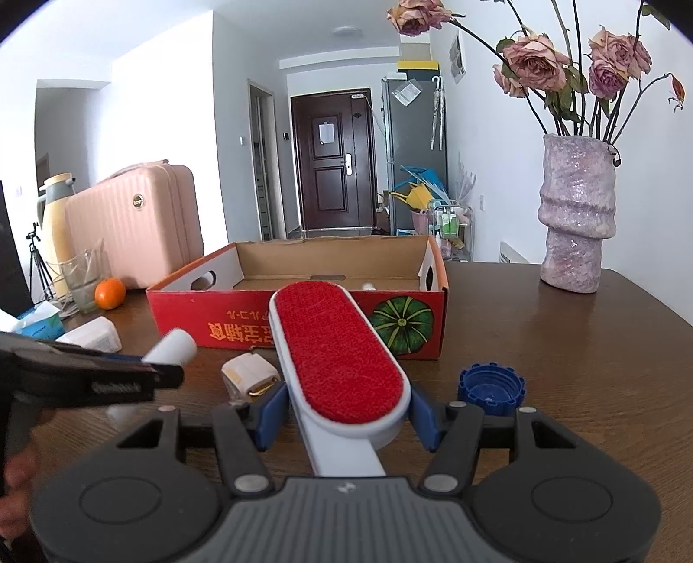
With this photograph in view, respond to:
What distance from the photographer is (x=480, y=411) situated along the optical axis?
91 millimetres

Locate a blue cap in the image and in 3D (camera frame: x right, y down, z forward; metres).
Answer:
(492, 388), at (0.109, 0.057, 0.222)

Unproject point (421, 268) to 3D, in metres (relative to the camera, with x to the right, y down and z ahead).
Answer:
(0.110, -0.067, 0.475)

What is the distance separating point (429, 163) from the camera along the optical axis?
266.8 centimetres

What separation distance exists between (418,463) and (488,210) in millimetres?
1649

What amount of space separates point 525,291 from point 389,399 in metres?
0.401

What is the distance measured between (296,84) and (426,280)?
483.0cm

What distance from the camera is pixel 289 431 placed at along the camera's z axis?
0.221 m

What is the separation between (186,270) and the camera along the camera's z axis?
1.290 feet

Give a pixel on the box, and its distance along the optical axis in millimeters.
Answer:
(249, 318), 305 millimeters

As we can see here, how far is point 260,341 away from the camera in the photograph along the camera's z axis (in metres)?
0.316

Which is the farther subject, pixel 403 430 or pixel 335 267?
pixel 335 267

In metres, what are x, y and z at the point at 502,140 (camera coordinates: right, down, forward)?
(0.700, -0.785, 1.193)

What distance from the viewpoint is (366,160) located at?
14.019 feet

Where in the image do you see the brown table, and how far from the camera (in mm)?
[563, 347], 287 mm

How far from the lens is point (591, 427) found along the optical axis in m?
0.185

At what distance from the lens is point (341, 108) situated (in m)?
3.967

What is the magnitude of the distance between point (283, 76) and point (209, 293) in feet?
16.120

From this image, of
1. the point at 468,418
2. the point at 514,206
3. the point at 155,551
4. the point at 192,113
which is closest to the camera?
the point at 155,551

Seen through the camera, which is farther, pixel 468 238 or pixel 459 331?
pixel 468 238
